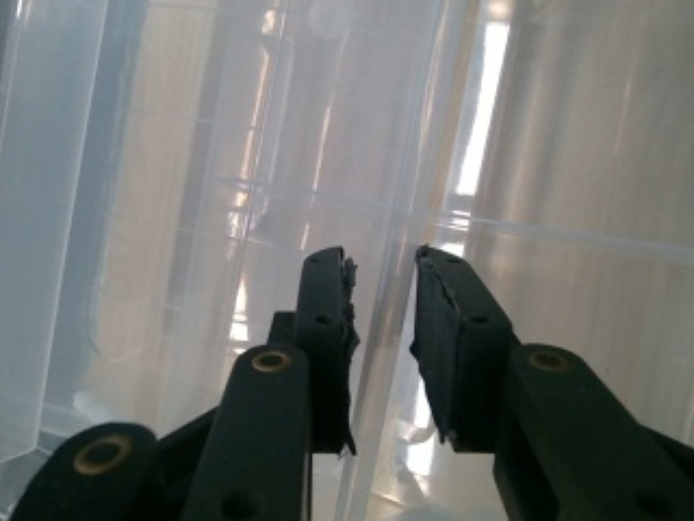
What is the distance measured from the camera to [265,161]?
1.007ft

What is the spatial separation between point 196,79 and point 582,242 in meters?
0.277

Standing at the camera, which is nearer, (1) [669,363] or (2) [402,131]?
(1) [669,363]

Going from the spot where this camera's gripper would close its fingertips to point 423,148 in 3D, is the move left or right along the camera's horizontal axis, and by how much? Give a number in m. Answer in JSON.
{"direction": "right", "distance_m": 0.039}

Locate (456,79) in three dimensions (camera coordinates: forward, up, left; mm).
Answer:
(276, 106, -64)

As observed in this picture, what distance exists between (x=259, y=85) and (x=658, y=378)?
285mm

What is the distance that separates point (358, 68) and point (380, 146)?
0.164 feet

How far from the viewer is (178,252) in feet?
1.108

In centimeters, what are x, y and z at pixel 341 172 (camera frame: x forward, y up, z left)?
(29.3, 5.5, 0.4)

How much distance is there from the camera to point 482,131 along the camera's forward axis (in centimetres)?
27.2

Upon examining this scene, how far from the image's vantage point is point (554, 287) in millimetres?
258

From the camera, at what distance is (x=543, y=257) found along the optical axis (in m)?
0.260

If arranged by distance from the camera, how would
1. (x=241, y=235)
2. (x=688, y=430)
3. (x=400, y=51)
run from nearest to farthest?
(x=688, y=430) < (x=400, y=51) < (x=241, y=235)

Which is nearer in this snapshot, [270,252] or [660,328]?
[660,328]

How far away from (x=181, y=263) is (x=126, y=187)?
0.261 ft

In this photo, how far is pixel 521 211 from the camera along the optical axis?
26.4 centimetres

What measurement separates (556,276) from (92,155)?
0.346 m

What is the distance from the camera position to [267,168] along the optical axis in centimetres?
30.7

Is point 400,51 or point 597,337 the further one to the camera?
point 400,51

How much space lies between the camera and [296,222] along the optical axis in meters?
0.302

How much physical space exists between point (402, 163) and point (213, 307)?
0.160m

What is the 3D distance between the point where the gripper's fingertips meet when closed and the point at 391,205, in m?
0.176

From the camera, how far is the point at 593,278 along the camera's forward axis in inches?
9.91

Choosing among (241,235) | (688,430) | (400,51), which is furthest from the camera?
(241,235)

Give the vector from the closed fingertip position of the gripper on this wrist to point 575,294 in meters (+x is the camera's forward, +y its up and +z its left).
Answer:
(0.141, -0.011, -0.116)

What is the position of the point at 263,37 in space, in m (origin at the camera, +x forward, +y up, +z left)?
(0.309, 0.147, 0.055)

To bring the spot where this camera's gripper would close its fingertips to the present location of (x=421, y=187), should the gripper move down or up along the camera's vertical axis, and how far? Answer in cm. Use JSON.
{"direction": "up", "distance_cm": 5.0}
